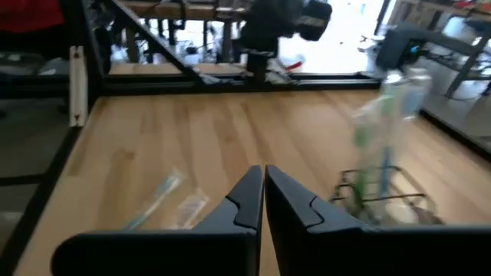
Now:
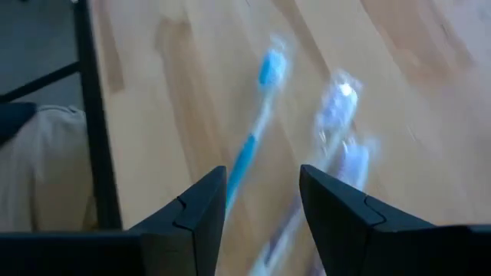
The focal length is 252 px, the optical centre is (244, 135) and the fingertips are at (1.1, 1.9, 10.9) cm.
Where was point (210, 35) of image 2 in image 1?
[144, 162]
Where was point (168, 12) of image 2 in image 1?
[126, 146]
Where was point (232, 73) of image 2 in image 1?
[147, 181]
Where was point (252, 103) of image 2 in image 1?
[151, 197]
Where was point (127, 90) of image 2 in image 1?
[79, 176]
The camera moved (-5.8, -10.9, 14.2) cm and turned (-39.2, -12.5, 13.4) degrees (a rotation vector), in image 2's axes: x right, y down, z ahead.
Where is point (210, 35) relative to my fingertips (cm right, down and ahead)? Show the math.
In image 1: (144, 162)
Lens distortion: small
With the camera's turn undone = (144, 162) rotated by (39.2, 12.5, -13.4) degrees = (183, -3)
Disparity in y = -3 - 35 = -38 px
Pixels from centre = -3 - 135 = -138 px
Depth = (focal length * move down - pixels from centre * move ahead) / disparity = (252 * (-10.9) - (-138) * 14.2) / (-38) = (-2746.8 - (-1959.6)) / (-38) = -787.2 / (-38) = 20.7 cm
Right of the camera = (x - centre x) * depth / focal length = (210 - 244) * 20.7 / 252 = -2.8 cm
Down from the camera = (y - centre y) * depth / focal length = (35 - 135) * 20.7 / 252 = -8.2 cm
Offset = (right, down, depth) - fingertips = (-2.8, -8.2, 20.7) - (1.1, 1.9, 10.9) = (-3.9, -10.1, 9.8) cm
Would closing now pinch that exact spot? no
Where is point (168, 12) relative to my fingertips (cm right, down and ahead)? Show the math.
In image 1: (126, 146)
Lens distortion: small, but there's too little parallax to triangulate reliably
Estimated depth: about 22.8 cm
Right of the camera = (x - centre x) * depth / focal length = (168 - 244) * 22.8 / 252 = -6.9 cm
Down from the camera = (y - centre y) * depth / focal length = (12 - 135) * 22.8 / 252 = -11.1 cm
Offset = (right, down, depth) - fingertips = (-6.9, -11.1, 22.8) - (1.1, 1.9, 10.9) = (-8.0, -13.0, 11.9) cm
Would closing now pinch that exact spot? no
